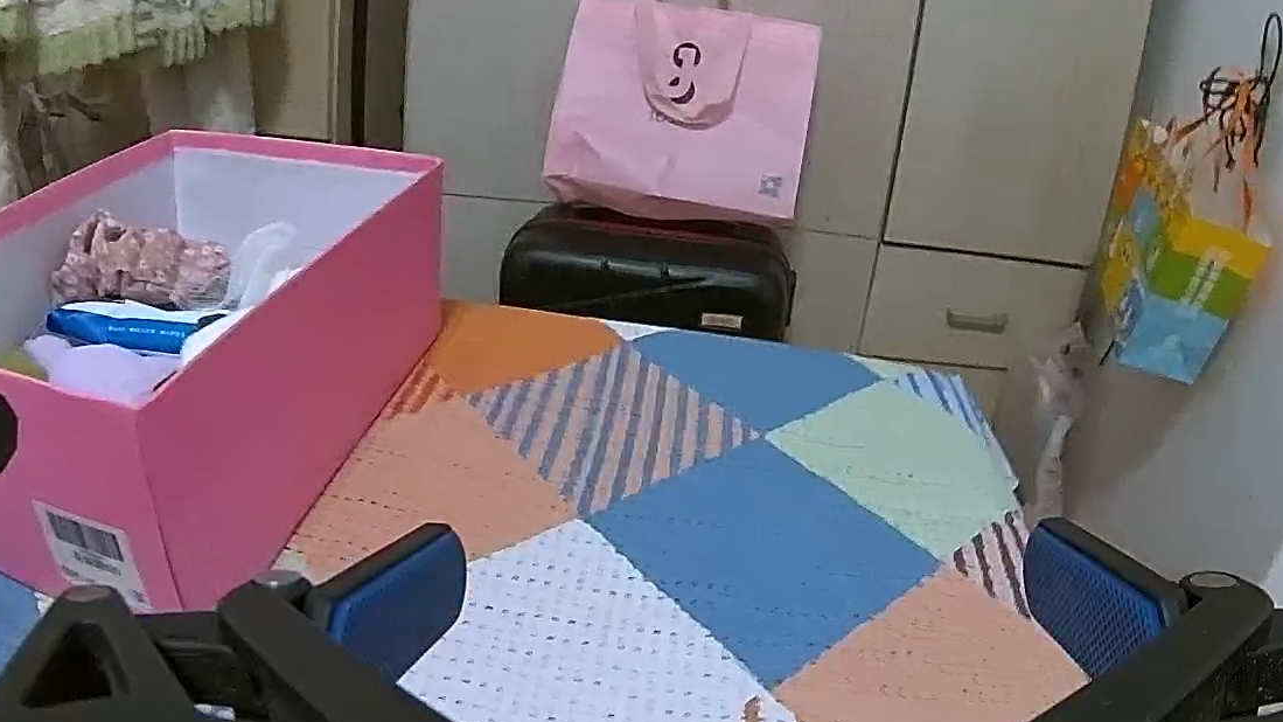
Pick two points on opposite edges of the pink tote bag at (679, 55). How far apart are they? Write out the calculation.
True span ≈ 31.6 cm
Edge pixels: (571, 36), (815, 79)
Apparent span = √((815 - 571)² + (79 - 36)²) = 248 px
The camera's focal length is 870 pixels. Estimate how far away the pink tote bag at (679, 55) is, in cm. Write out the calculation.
Depth = focal length × true span / apparent span = 870 × 31.6 / 248 = 110.9 cm
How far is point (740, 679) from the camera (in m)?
0.311
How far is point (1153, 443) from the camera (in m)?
1.040
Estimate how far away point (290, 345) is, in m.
0.315
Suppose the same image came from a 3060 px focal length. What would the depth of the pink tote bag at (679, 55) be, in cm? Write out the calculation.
Depth = focal length × true span / apparent span = 3060 × 31.6 / 248 = 389.9 cm
